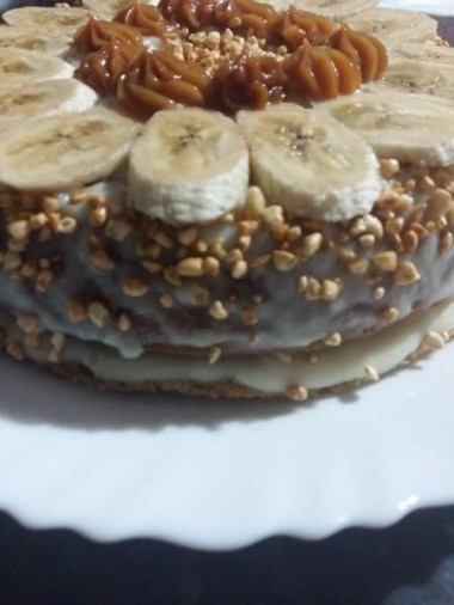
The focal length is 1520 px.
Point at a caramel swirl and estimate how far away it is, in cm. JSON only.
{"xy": [163, 85], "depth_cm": 42.2}
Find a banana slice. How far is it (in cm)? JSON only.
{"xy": [311, 163], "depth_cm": 39.4}
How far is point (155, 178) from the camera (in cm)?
37.8
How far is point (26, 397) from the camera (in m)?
0.410
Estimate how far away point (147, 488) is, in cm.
37.8
